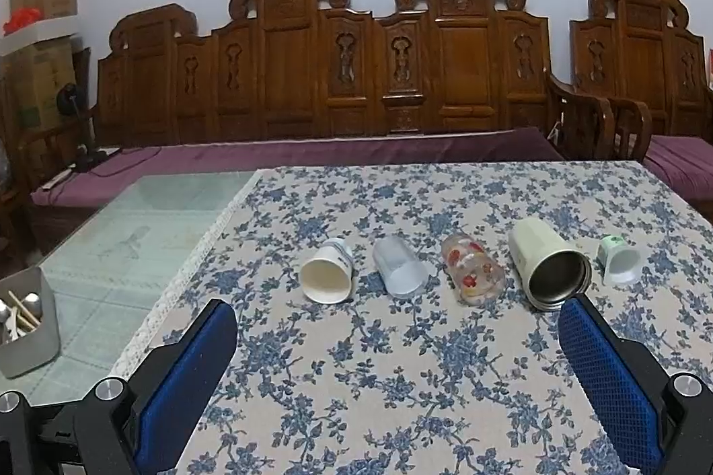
With respect to the white paper cup at (x=326, y=275), is the small white-and-green cup at (x=619, y=259) on the right or the left as seen in the photo?

right

If the gripper fingers can only open to 10 cm, is the frosted plastic cup at (x=399, y=266) narrow enough to fit between them?

yep

Left or right: which way does the small white-and-green cup at (x=619, y=259) travel to reach the frosted plastic cup at (x=399, y=266) in this shot?

left

